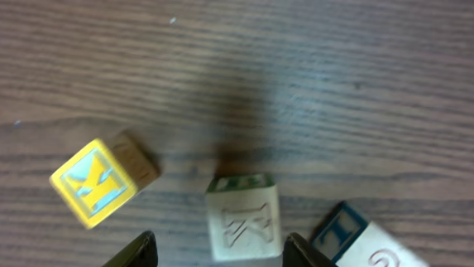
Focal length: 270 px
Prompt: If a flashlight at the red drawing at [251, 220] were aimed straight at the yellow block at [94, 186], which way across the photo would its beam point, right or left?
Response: left

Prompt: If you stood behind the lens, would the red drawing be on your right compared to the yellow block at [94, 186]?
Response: yes

